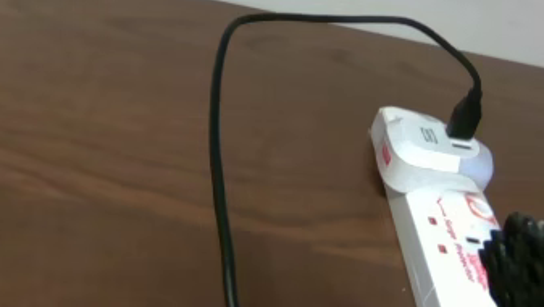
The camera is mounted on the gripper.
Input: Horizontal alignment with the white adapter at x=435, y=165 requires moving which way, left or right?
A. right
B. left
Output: A. right
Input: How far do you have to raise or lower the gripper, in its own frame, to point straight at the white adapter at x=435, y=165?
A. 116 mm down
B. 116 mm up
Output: A. 116 mm down
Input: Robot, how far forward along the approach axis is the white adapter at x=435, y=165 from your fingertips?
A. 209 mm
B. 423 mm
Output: A. 209 mm
